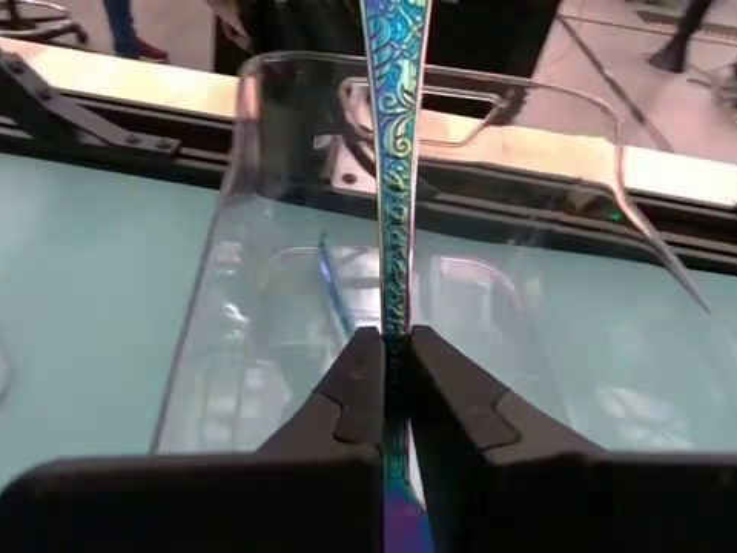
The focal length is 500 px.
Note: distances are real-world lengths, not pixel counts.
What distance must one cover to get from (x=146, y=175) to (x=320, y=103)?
12.5 cm

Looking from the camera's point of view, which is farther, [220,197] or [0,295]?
[220,197]

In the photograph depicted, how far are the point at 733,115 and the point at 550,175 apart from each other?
338.0 centimetres

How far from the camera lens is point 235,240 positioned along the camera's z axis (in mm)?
286

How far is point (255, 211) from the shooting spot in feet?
0.999

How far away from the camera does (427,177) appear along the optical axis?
33.3 cm

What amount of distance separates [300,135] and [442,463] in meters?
0.248

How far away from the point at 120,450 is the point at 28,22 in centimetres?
299.7

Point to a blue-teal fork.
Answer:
(389, 171)

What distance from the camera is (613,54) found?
3.515m

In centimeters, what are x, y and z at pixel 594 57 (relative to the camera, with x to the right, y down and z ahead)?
(151.0, -146.6, 342.2)

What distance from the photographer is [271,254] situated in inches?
11.11

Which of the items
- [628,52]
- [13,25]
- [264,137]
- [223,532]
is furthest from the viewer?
[628,52]

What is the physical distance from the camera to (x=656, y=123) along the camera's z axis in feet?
8.924

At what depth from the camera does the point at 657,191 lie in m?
0.411

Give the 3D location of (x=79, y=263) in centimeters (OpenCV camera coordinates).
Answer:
(-15.2, -0.7, 25.2)

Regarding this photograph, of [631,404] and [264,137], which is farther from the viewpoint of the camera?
[264,137]

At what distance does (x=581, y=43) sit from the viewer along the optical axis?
11.760ft
